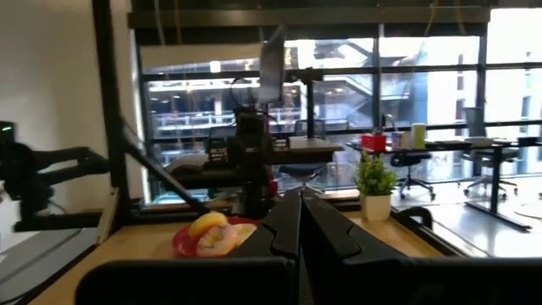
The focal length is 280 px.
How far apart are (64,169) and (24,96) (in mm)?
1980

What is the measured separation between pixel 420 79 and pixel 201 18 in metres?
2.70

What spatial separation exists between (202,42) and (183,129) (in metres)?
1.03

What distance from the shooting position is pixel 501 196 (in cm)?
299.9

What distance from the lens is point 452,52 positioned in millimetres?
3349

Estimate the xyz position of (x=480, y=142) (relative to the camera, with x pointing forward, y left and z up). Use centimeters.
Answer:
(231.8, -174.7, 9.3)

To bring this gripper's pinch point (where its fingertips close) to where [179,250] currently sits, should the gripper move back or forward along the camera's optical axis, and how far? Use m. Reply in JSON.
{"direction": "forward", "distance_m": 0.436}

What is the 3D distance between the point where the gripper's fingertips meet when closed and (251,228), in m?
0.55

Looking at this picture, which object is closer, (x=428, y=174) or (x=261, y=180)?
(x=261, y=180)

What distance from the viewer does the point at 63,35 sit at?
2424 mm

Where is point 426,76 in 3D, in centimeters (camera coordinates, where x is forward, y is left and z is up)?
(337.4, -186.4, 95.2)

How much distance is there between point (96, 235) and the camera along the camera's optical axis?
0.64 meters

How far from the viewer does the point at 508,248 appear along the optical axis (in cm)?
200.3

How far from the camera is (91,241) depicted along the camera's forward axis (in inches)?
25.35

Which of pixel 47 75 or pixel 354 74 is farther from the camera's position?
pixel 354 74

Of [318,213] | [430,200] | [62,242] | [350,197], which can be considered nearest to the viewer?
[318,213]

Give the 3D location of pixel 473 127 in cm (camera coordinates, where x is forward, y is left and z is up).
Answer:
(324.0, -236.0, 31.1)

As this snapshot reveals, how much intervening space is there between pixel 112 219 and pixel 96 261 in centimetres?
16.3

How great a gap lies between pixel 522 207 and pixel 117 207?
358.8cm

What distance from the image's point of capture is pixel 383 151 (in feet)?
7.74

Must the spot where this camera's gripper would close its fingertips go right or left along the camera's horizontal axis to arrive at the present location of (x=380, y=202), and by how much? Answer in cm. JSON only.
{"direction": "right", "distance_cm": 26.0}

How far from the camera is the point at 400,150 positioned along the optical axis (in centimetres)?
236.5

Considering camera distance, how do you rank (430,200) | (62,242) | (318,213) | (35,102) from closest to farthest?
(318,213), (62,242), (35,102), (430,200)

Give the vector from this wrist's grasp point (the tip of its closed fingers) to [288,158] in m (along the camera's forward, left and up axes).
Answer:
(1.019, -0.041, -0.003)

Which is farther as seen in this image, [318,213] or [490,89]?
[490,89]

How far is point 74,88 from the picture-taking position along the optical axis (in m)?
2.56

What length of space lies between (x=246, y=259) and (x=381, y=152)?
2505 mm
